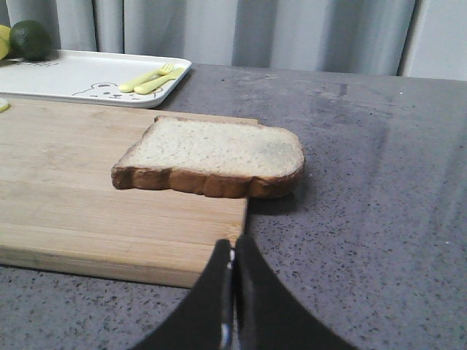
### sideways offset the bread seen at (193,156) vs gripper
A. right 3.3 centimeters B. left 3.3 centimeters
B.

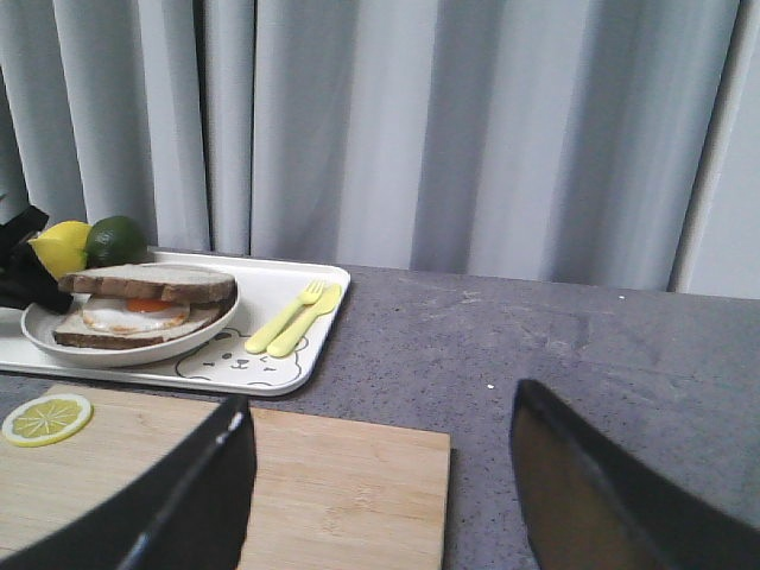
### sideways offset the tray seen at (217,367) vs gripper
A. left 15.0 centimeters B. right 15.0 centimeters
A.

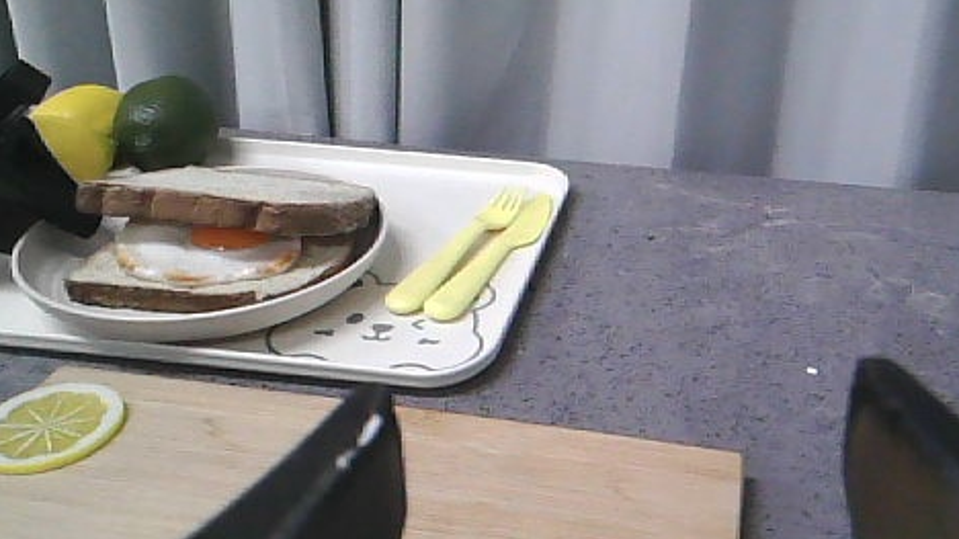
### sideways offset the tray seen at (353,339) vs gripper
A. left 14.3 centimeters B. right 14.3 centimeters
A.

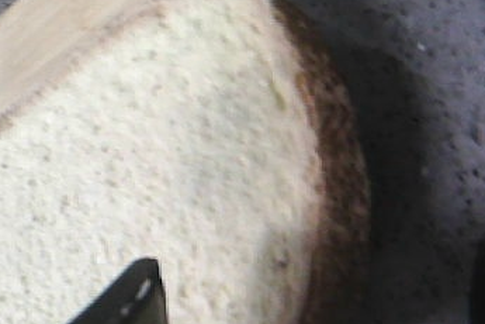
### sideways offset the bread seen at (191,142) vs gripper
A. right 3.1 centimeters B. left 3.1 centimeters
B.

